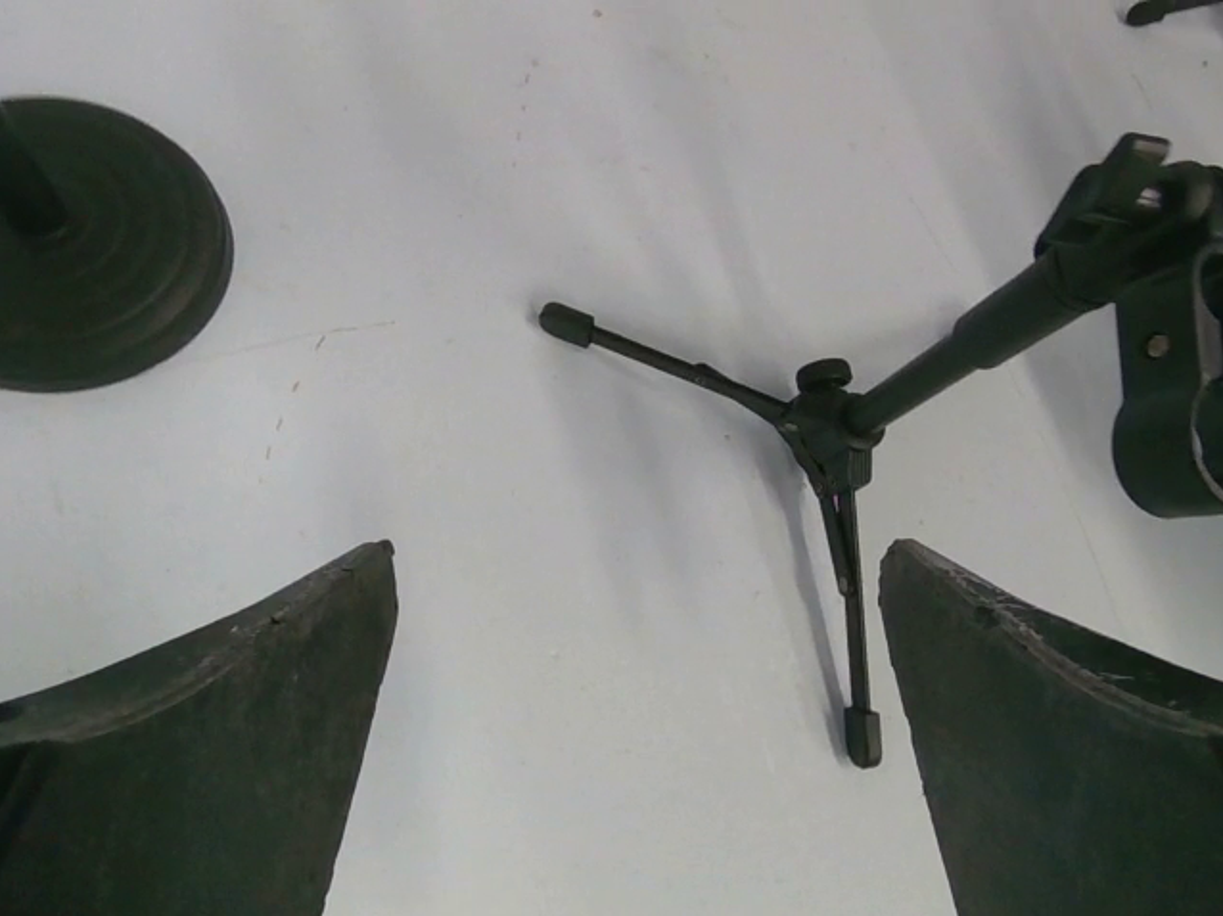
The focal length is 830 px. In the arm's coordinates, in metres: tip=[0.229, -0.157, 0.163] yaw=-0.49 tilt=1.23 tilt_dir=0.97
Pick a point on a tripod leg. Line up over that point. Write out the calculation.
Tripod leg: pixel (863, 727)
Where the gripper would land: (517, 659)
Error right in the picture: about 0.128 m
Error up in the picture: about -0.023 m
Picture right, in the arm's axes = (cos(yaw), sin(yaw)) = (cos(-0.49), sin(-0.49)) = (0.882, -0.471)
Picture up, in the arm's axes = (-sin(yaw), cos(yaw)) = (0.471, 0.882)
Move = error right * picture right + error up * picture up = 0.128 * (0.882, -0.471) + (-0.023) * (0.471, 0.882) = (0.102, -0.081) m
New position = tip + move = (0.229, -0.157) + (0.102, -0.081) = (0.331, -0.238) m
Length of the move = sqrt(0.102^2 + (-0.081)^2) = 0.130 m
Already lined up (within 0.02 m)? 0.130 >= 0.02, so no
